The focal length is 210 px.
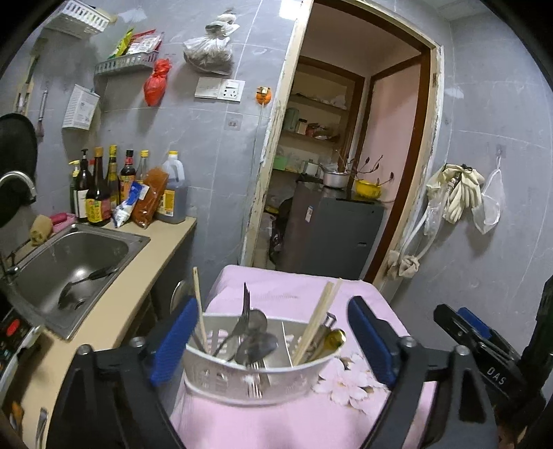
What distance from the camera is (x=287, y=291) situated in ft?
1.621

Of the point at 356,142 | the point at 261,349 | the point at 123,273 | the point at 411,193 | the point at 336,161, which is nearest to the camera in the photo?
the point at 261,349

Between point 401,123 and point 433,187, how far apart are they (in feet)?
2.418

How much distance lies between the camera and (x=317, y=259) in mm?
1367

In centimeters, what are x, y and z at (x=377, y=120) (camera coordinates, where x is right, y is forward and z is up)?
(88.8, 143.5, 101.8)

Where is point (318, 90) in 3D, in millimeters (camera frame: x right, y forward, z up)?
(462, 1728, 1521)

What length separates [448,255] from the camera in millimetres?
709

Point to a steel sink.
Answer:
(69, 269)

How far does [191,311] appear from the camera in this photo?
4.12 inches

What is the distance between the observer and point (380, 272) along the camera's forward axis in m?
1.028

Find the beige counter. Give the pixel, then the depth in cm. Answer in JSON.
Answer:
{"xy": [134, 294], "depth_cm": 36.4}

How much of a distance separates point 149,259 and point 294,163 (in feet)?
5.841

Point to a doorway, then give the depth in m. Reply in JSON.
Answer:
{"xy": [432, 115], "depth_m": 0.669}

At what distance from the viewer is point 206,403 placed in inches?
8.73

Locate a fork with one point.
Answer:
(244, 311)

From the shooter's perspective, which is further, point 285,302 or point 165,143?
point 165,143

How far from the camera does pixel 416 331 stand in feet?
2.644

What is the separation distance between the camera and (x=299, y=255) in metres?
1.422

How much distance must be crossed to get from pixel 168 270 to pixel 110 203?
1.360 ft

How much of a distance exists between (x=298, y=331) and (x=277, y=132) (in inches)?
27.21

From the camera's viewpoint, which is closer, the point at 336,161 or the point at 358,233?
the point at 358,233

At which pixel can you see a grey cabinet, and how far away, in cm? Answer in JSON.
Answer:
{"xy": [335, 234], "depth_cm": 130.2}

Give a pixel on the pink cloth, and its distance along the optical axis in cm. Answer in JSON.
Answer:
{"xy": [297, 421], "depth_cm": 22.1}
